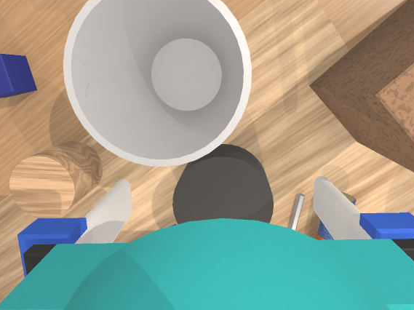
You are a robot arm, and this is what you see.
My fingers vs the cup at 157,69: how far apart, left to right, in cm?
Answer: left by 4.0 centimetres
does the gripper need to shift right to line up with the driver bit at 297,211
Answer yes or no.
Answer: yes
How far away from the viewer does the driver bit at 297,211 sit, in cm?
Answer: 19.8 centimetres
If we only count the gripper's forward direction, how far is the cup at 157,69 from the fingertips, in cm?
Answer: 4.2 centimetres
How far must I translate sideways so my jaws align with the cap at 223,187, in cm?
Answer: right by 0.1 centimetres
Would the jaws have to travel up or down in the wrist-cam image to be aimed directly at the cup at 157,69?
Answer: up
